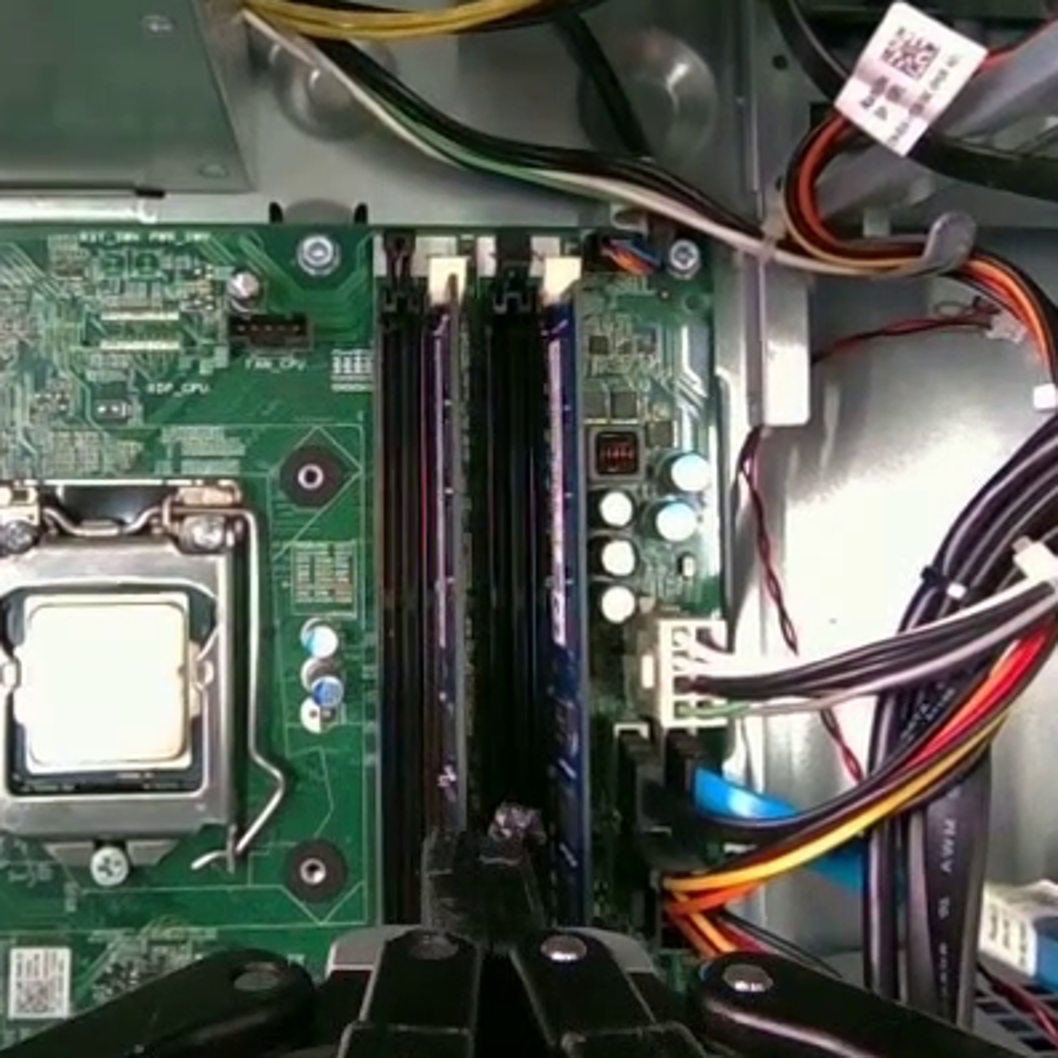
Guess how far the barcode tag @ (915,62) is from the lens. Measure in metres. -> roughly 0.137 m
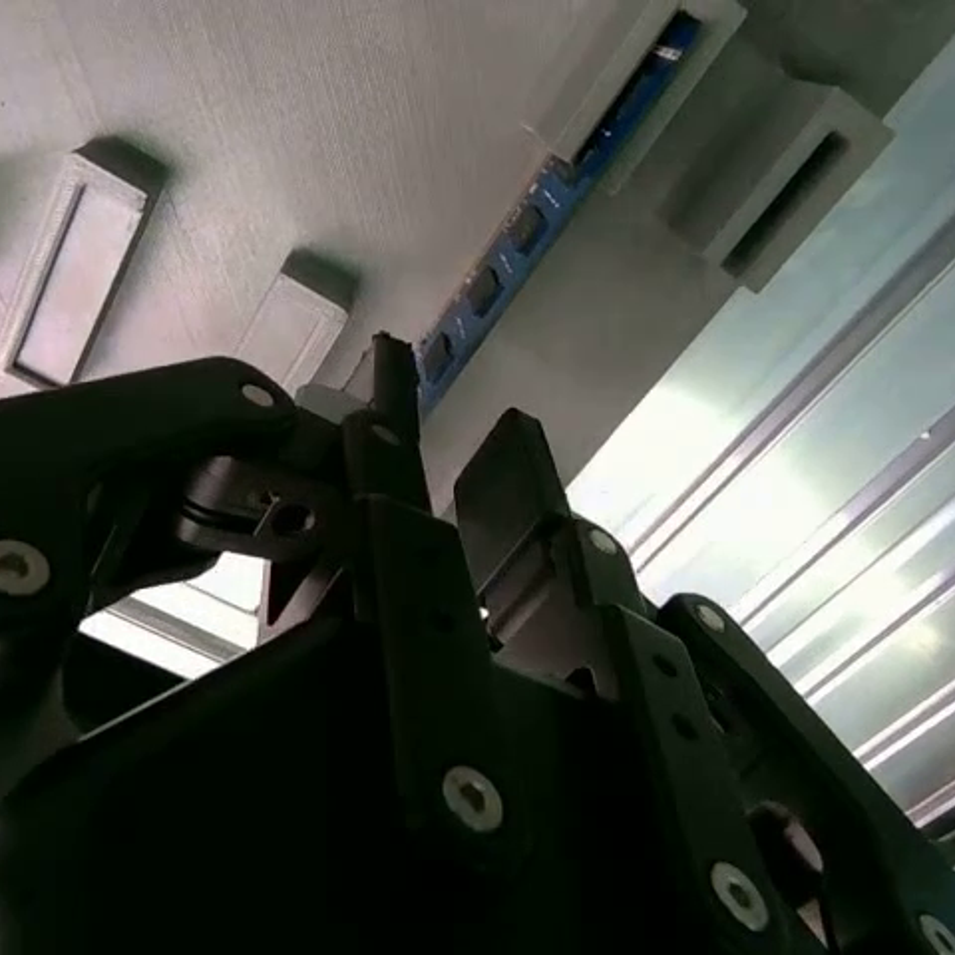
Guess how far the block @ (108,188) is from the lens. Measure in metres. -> roughly 0.157 m
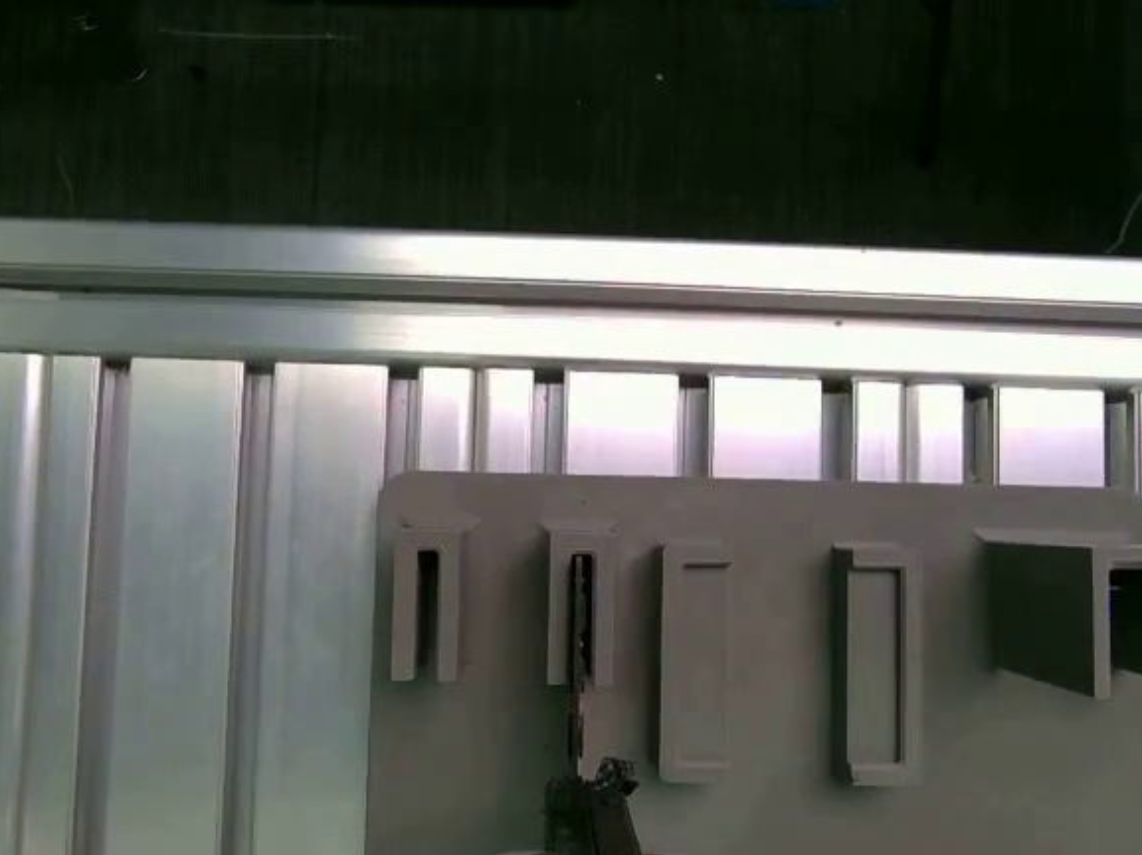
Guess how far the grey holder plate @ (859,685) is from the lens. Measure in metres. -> roughly 0.195 m
